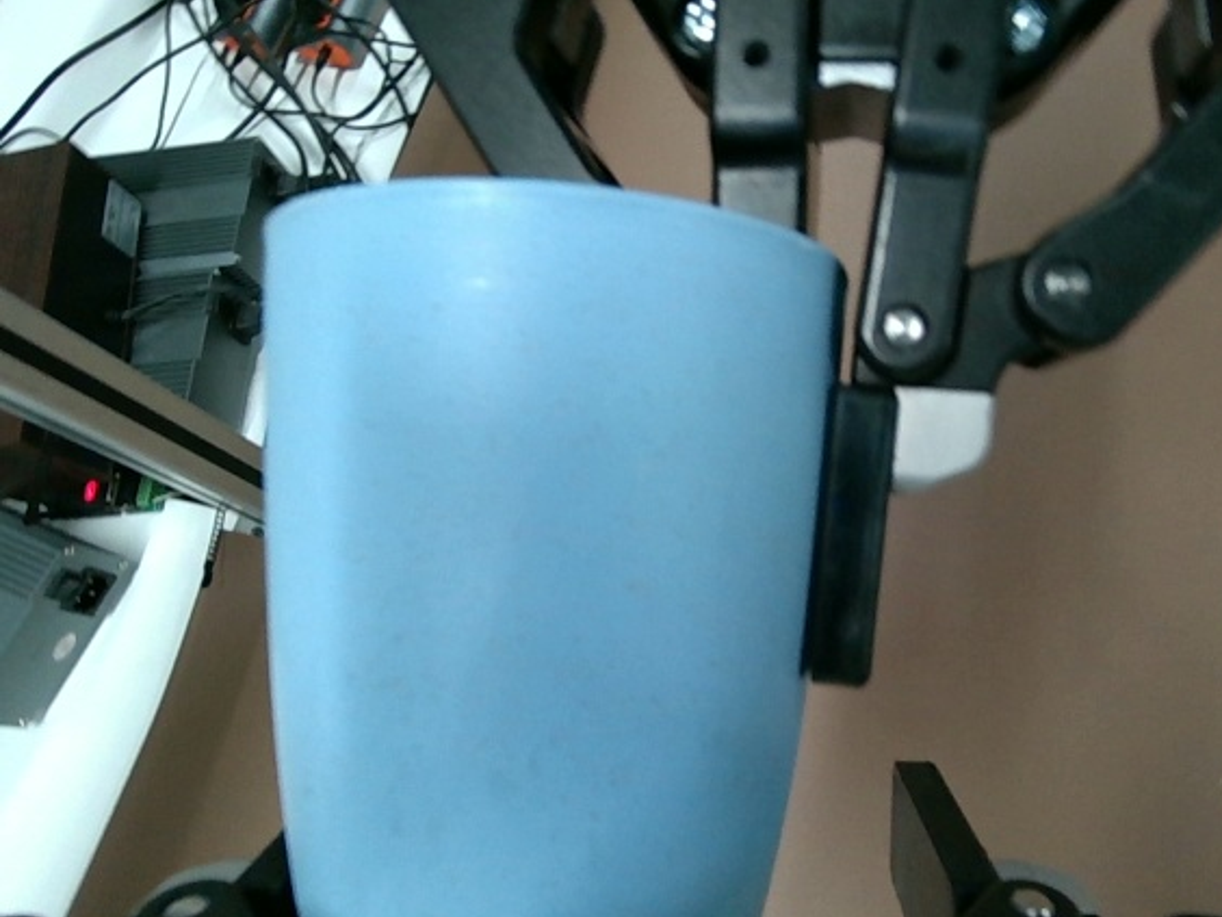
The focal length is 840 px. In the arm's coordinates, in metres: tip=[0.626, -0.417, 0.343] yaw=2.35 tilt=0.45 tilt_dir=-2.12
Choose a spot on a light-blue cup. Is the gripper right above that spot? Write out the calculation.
Light-blue cup: pixel (551, 393)
Where the gripper would land: (647, 775)
Error right in the image ≈ 0.008 m (measured parallel to the ground, though from here the point appears left of the landing spot)
Error up in the image ≈ 0.039 m
Image right, in the arm's axes = (cos(yaw), sin(yaw)) = (cos(2.35), sin(2.35)) = (-0.703, 0.711)
Image up, in the arm's axes = (-sin(yaw), cos(yaw)) = (-0.711, -0.703)
Move = error right × image right + error up × image up = 0.008 × (-0.703, 0.711) + 0.039 × (-0.711, -0.703) = (-0.033, -0.022) m
Target = tip + move = (0.626, -0.417) + (-0.033, -0.022) = (0.593, -0.439) m
Length of the move = √((-0.033)² + (-0.022)²) = 0.040 m
Lined up (within 0.02 m)? 0.040 ≥ 0.02, so no
